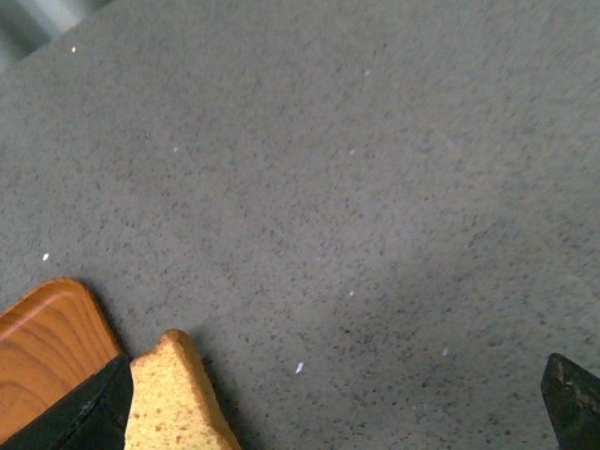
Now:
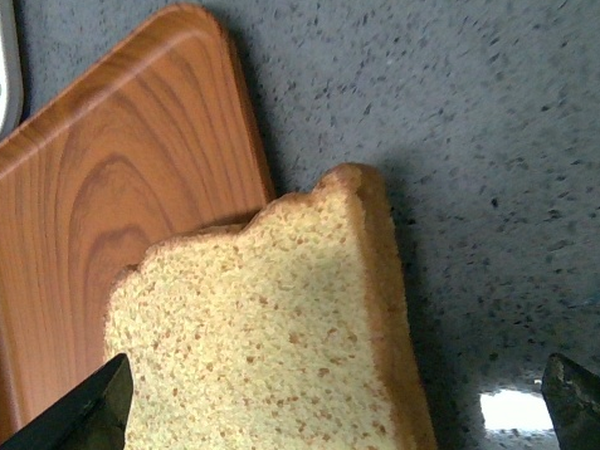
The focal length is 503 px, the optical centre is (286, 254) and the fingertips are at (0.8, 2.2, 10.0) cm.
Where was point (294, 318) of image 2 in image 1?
[156, 416]
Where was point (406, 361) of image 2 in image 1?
[220, 417]
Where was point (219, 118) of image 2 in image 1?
[86, 339]
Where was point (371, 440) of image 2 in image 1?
out of view
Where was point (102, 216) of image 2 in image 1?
out of view
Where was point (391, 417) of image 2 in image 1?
[218, 442]
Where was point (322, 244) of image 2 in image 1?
[165, 370]
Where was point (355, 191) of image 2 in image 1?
[176, 340]
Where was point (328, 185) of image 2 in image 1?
[163, 341]
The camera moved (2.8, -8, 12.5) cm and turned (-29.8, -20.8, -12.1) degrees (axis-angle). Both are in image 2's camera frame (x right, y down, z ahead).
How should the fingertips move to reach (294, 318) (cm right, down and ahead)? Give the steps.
Match in image 1: (156, 416)
Lens distortion: small
Without the rotation = (156, 416) rotated by (29.8, 20.8, 12.1) degrees = (343, 136)
Shift in y = 136 - 318 = -182 px
Pixels from centre = 136 - 254 = -118 px
Depth = (focal length * move down - pixels from centre * move ahead) / shift = (503 * (-8) - (-118) * 12.5) / (-182) = (-4024 - (-1475)) / (-182) = -2549 / (-182) = 14.0 cm
Right of the camera = (x - centre x) * depth / focal length = (294 - 286) * 14.0 / 503 = 0.2 cm
Down from the camera = (y - centre y) * depth / focal length = (318 - 254) * 14.0 / 503 = 1.8 cm
Offset = (right, down, depth) - fingertips = (0.2, 1.8, 14.0) - (0.8, 2.2, 10.0) = (-0.6, -0.4, 4.0) cm
Between the fingers? no
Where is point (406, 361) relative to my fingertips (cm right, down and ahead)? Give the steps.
Match in image 1: (220, 417)
Lens distortion: small
Without the rotation = (220, 417) rotated by (29.8, 20.8, 12.1) degrees = (403, 151)
Shift in y = 151 - 361 = -210 px
Pixels from centre = 151 - 254 = -103 px
Depth = (focal length * move down - pixels from centre * move ahead) / shift = (503 * (-8) - (-103) * 12.5) / (-210) = (-4024 - (-1287.5)) / (-210) = -2736.5 / (-210) = 13.0 cm
Right of the camera = (x - centre x) * depth / focal length = (406 - 286) * 13.0 / 503 = 3.1 cm
Down from the camera = (y - centre y) * depth / focal length = (361 - 254) * 13.0 / 503 = 2.8 cm
Offset = (right, down, depth) - fingertips = (3.1, 2.8, 13.0) - (0.8, 2.2, 10.0) = (2.3, 0.6, 3.0) cm
Between the fingers? no
